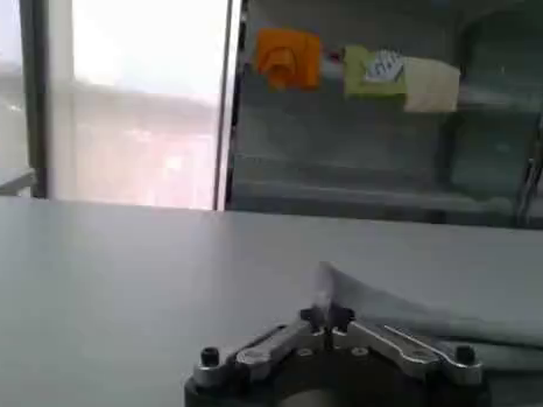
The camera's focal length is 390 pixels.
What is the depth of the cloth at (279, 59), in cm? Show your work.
True size ≈ 17.7 cm
Endpoints: (255, 59), (319, 59)
Size in the image = 319 - 255 = 64 px
Distance from the camera = focal length × true size / size in the image = 390 × 17.7 / 64 = 107.9 cm
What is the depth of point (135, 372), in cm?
23.4
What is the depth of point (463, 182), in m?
1.54
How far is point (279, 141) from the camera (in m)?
1.48
